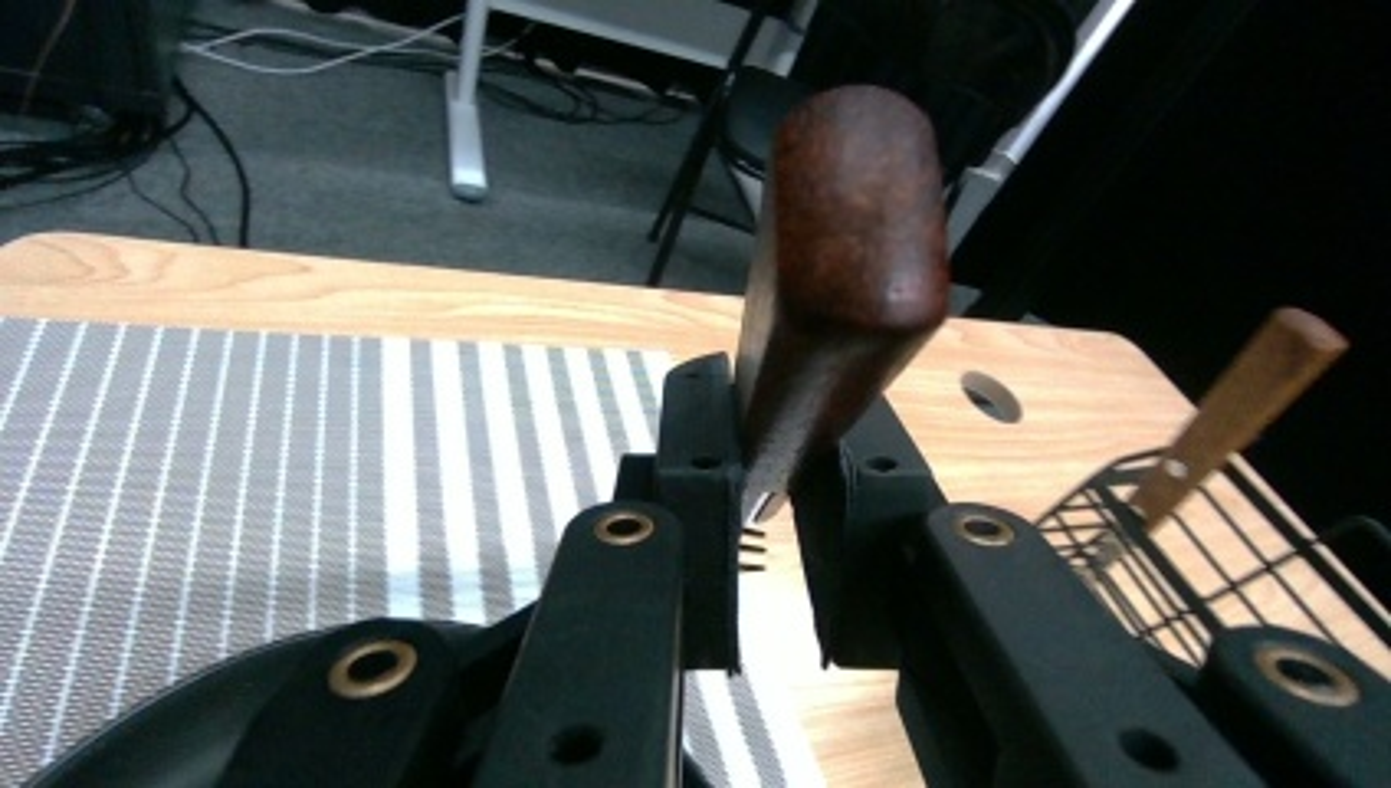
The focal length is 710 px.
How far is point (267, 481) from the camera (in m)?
0.274
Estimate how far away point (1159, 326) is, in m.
1.286
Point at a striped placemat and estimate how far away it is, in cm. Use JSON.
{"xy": [273, 484], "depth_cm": 27.3}
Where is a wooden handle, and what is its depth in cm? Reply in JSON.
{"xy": [1297, 343], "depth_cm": 18.7}
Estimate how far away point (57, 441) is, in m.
0.256
